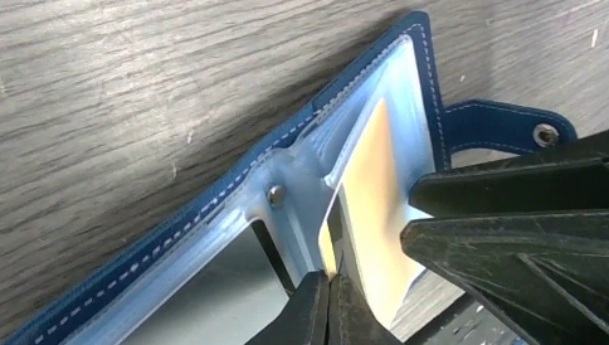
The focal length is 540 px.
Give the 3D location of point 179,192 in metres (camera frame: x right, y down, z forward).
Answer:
(-0.032, 0.005, 0.144)

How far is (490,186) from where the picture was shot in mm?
184

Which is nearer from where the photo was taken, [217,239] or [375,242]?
[217,239]

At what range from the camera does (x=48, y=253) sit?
0.126 meters

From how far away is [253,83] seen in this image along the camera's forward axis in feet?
0.494

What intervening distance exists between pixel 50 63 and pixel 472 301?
22.0 cm

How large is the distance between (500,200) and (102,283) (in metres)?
0.131

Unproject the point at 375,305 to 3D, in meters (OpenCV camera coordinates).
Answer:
(0.025, 0.046, 0.185)

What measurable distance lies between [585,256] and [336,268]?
74mm

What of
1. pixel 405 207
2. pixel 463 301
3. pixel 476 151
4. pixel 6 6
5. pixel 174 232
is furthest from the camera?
pixel 463 301

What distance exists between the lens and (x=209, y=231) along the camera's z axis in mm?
142

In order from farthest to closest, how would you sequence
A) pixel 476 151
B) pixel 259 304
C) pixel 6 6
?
pixel 476 151
pixel 259 304
pixel 6 6

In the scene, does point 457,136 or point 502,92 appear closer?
point 457,136

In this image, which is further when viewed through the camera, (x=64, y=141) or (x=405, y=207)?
(x=405, y=207)

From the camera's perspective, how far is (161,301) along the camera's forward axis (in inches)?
5.46

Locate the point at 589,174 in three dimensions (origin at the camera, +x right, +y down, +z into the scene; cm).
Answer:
(9.3, 0.1, 17.3)

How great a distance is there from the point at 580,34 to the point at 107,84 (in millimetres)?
230

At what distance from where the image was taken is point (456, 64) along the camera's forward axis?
20.5 centimetres

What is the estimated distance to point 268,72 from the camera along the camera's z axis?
6.02 inches

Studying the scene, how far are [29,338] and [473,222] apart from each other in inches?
4.91

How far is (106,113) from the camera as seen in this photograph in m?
0.127

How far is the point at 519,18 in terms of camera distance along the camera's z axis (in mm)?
224

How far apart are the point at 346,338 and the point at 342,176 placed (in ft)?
0.210
